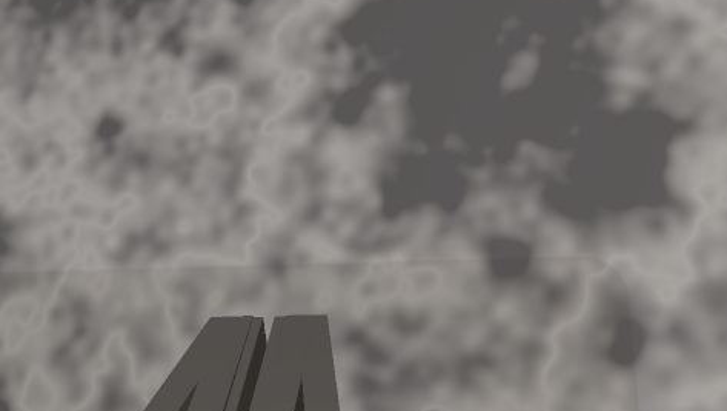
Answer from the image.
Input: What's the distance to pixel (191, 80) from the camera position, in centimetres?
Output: about 12.3 centimetres
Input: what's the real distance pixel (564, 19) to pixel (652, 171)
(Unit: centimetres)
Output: about 2.0 centimetres
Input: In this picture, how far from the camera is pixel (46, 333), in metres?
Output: about 0.121 metres
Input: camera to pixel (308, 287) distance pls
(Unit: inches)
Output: about 4.3 inches
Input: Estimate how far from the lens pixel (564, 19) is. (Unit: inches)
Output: about 4.2 inches
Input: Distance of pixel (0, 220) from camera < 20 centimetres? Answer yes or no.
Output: yes
